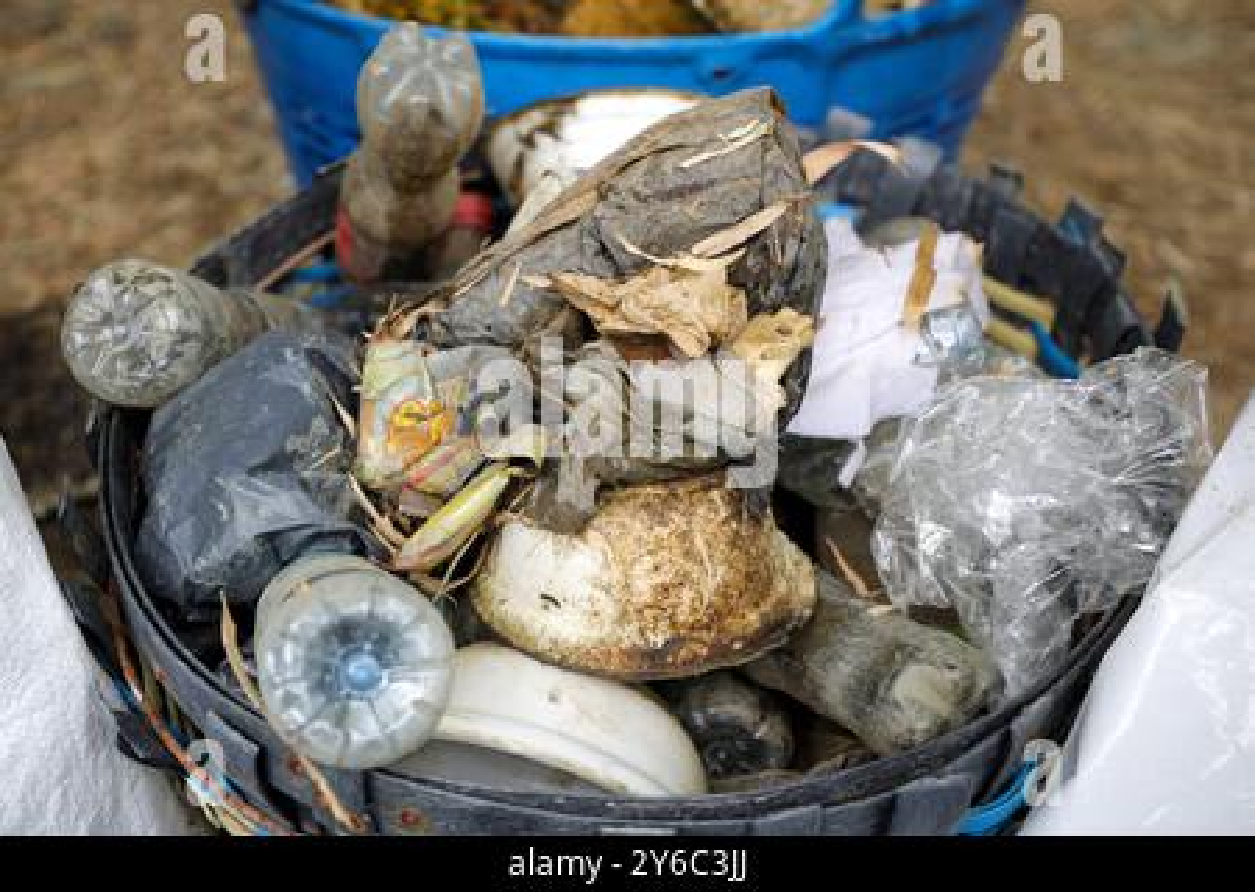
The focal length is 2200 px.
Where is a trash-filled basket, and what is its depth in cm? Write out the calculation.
Pixel: (478, 806)
Edge pixels: (118, 714), (1172, 347)
Size in the image = √((1172 − 118)² + (714 − 347)²) = 1116 px
Real size ≈ 41.6 cm
Distance from the camera = focal length × real size ÷ size in the image = 2200 × 41.6 ÷ 1116 = 82.0 cm
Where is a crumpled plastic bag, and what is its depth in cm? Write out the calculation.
Pixel: (1041, 500)
Edge pixels: (902, 606), (1206, 377)
Size in the image = √((1206 − 902)² + (606 − 377)²) = 381 px
Real size ≈ 15.4 cm
Distance from the camera = focal length × real size ÷ size in the image = 2200 × 15.4 ÷ 381 = 88.9 cm
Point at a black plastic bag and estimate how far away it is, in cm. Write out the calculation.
Pixel: (249, 475)
Edge pixels: (179, 606), (324, 338)
Size in the image = √((324 − 179)² + (606 − 338)²) = 305 px
Real size ≈ 11.7 cm
Distance from the camera = focal length × real size ÷ size in the image = 2200 × 11.7 ÷ 305 = 84.4 cm
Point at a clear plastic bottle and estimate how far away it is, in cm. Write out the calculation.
Pixel: (163, 330)
Edge pixels: (62, 344), (310, 310)
Size in the image = √((310 − 62)² + (344 − 310)²) = 250 px
Real size ≈ 9.9 cm
Distance from the camera = focal length × real size ÷ size in the image = 2200 × 9.9 ÷ 250 = 87.1 cm
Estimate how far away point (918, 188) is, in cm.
108.6
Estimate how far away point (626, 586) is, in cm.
81.2
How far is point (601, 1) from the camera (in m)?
1.171
